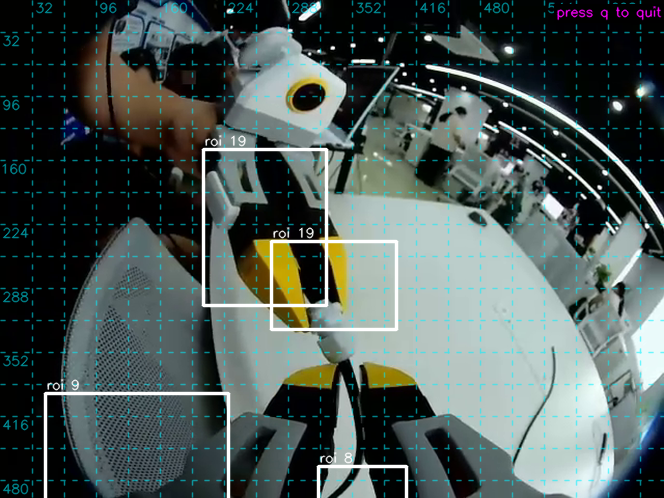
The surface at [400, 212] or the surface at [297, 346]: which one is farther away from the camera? The surface at [400, 212]
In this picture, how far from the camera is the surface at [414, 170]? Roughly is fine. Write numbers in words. One hundred forty-two inches
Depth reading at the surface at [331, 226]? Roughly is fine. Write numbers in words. Six inches
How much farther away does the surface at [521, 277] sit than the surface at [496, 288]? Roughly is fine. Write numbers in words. Four inches
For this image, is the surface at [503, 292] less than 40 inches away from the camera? Yes
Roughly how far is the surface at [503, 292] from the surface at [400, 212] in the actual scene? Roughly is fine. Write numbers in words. Sixteen inches
